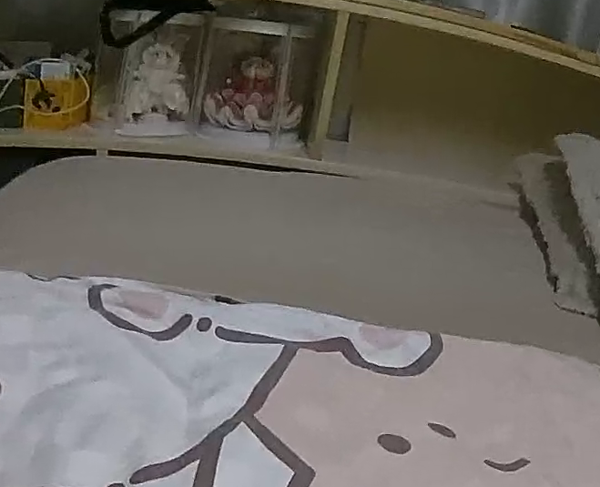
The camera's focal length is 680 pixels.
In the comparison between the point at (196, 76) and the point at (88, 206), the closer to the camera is the point at (88, 206).
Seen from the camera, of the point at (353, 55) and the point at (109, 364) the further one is the point at (353, 55).
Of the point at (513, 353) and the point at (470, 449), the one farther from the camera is the point at (513, 353).
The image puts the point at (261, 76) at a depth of 113 centimetres.
